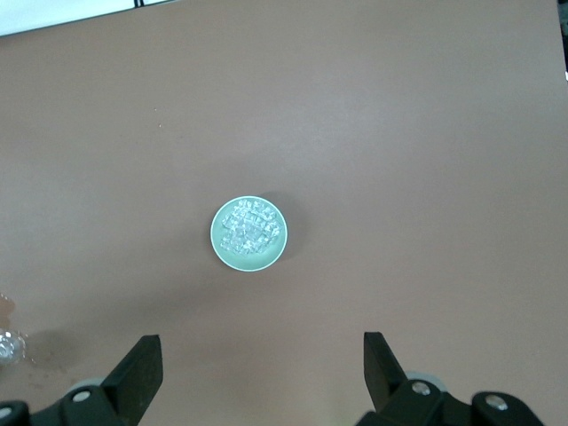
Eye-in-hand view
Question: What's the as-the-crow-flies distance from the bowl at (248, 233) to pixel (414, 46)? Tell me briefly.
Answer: ~463mm

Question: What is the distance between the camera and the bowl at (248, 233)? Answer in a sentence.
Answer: The depth is 630mm.

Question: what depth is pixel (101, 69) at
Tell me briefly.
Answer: 615mm from the camera.

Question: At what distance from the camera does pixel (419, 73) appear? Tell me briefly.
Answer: Around 638mm.

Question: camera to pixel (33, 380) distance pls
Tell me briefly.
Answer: About 672mm from the camera.

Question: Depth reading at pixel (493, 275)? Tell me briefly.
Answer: Looks like 688mm.

